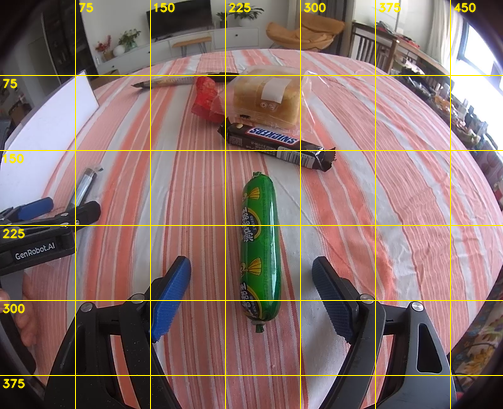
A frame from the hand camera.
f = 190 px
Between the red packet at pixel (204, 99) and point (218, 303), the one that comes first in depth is point (218, 303).
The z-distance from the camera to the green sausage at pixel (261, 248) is 10.2 centimeters.
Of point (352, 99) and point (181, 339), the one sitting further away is point (352, 99).
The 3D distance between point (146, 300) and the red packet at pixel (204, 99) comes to 20.2 centimeters.
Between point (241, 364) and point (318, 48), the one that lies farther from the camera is point (318, 48).
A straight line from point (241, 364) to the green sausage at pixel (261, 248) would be 7.3 centimeters long.
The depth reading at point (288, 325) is 9.8 centimeters.
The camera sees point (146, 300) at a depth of 6.9 centimeters.
